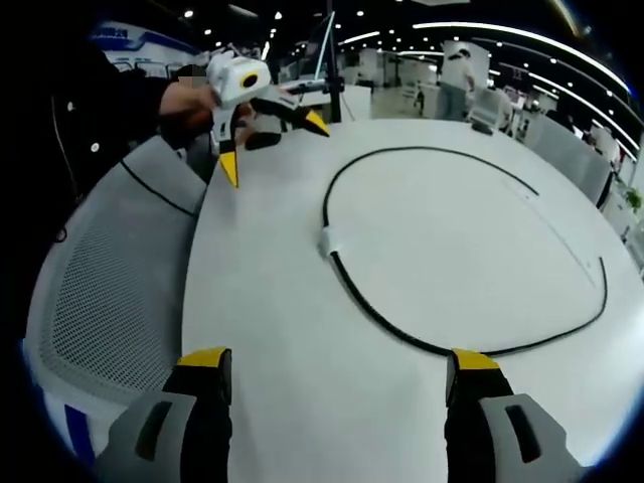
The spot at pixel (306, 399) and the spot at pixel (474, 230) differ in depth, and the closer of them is the spot at pixel (306, 399).
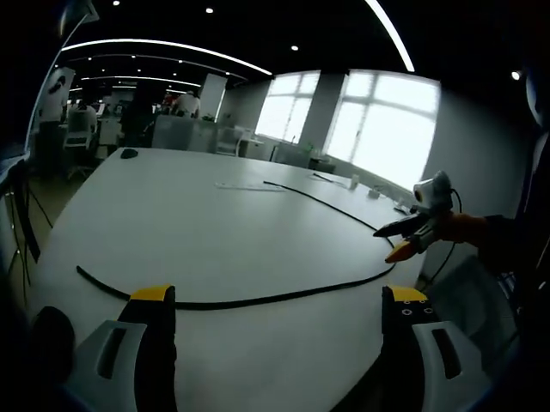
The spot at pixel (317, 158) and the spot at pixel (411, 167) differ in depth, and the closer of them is the spot at pixel (411, 167).
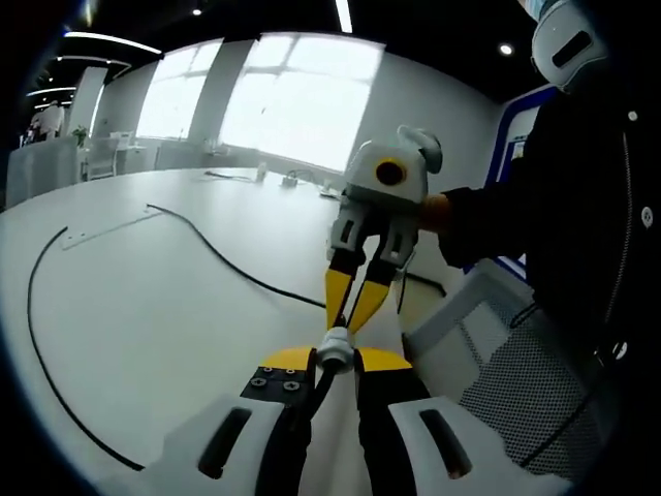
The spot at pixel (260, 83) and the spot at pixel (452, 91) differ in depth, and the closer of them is the spot at pixel (452, 91).
